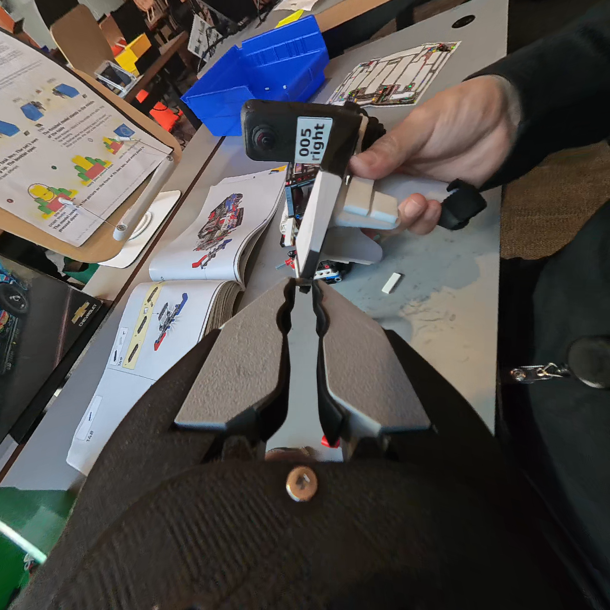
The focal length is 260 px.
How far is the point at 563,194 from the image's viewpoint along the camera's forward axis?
0.92 m

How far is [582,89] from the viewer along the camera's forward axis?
0.17 m

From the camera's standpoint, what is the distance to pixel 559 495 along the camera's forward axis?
173 millimetres

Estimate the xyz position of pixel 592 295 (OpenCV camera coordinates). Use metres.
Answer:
(0.192, -0.006, 0.171)

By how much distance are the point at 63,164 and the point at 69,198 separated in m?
0.06

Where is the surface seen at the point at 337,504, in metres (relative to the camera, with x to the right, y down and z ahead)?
(0.006, 0.037, 0.047)

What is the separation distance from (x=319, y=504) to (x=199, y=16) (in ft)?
12.58

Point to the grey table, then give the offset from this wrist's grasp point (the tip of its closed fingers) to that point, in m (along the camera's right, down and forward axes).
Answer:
(439, 316), offset (0.123, 0.026, 0.082)

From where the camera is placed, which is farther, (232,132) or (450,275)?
(232,132)

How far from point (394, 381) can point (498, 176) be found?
213 mm

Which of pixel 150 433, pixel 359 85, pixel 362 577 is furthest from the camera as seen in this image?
pixel 359 85

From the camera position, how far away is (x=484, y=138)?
179mm

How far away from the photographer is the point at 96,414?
0.34 metres

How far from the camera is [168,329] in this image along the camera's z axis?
0.33m

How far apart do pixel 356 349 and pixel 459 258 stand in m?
0.22

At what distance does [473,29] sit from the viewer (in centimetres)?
42.8

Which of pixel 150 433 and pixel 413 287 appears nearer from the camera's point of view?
pixel 150 433

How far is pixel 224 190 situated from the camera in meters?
0.52
